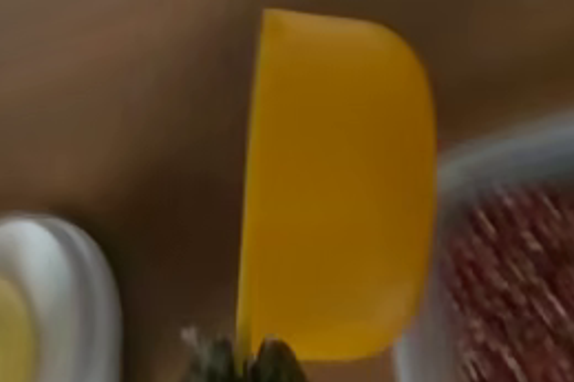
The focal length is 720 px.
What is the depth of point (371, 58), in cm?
12.2
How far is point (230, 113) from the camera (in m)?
0.43
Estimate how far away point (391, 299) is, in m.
0.11
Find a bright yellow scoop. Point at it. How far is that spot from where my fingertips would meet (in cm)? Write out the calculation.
Where the fingertips would meet: pixel (253, 375), depth ~ 9.5 cm
Bright yellow scoop: pixel (341, 160), depth ~ 11.1 cm
Forward = object depth - fingertip depth = 11.1 - 9.5 = 1.6 cm
Right of the fingertips ~ 1.4 cm
Down from the fingertips ~ -2.7 cm
Total distance = sqrt(forward**2 + right**2 + down**2) = sqrt(1.6**2 + 1.4**2 + (-2.7)**2) = 3.4 cm
